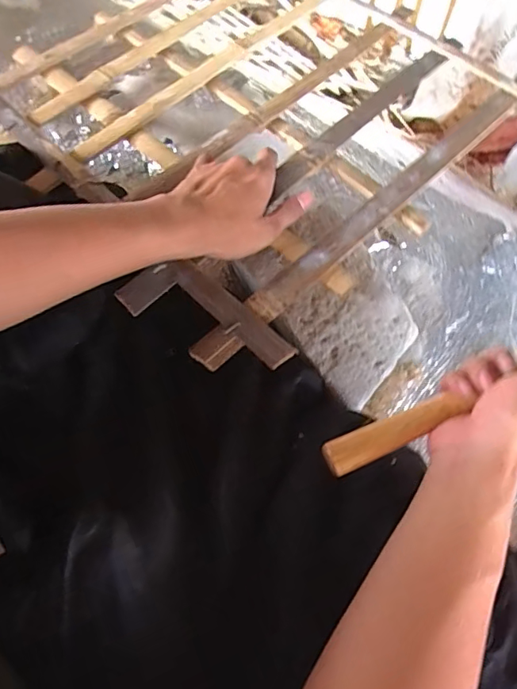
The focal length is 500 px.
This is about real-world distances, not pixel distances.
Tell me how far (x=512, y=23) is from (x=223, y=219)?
2.847 ft

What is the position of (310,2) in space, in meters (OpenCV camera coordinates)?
(0.068, -0.443, 0.677)

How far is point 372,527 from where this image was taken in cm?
33.7

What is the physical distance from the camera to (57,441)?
14.70 inches

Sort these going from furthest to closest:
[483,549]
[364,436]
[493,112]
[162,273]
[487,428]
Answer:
[493,112]
[162,273]
[364,436]
[487,428]
[483,549]

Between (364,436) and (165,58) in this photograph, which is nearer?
(364,436)

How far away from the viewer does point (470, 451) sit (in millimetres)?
305

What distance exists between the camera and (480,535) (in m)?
0.276

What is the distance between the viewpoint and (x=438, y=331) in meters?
0.560

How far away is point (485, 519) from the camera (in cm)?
28.0

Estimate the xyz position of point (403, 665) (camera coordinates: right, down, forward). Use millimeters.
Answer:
(76, 170, 256)

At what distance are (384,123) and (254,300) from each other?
1009 millimetres

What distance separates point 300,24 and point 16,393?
134.8cm

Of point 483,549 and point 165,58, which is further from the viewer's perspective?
point 165,58

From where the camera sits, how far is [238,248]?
451 mm

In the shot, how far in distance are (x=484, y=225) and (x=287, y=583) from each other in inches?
18.92

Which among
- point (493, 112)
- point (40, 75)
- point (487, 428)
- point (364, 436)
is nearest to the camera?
point (487, 428)

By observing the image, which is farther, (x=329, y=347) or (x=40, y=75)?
(x=40, y=75)

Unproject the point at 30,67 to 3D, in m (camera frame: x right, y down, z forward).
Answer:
(-0.266, -0.322, 0.613)

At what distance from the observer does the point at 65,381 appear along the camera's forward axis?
1.283 feet

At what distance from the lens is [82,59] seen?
2.105ft

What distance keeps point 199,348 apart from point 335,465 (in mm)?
152

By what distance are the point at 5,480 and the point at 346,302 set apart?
1.050 feet
